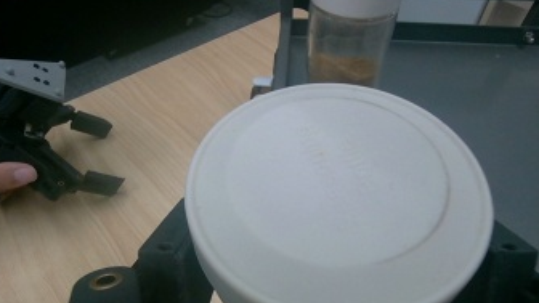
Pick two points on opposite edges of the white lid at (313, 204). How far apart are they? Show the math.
True span ~ 5.8 cm
Edge pixels: (186, 204), (490, 204)
Span in pixels = 490 - 186 = 304 px
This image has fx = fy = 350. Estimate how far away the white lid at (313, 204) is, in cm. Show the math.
Depth = focal length * true span / span in pixels = 350 * 5.8 / 304 = 6.7 cm
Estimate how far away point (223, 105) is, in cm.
43.3
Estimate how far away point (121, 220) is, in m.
0.332
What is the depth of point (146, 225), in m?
0.328
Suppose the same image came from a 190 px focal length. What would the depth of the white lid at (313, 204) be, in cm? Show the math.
Depth = focal length * true span / span in pixels = 190 * 5.8 / 304 = 3.6 cm
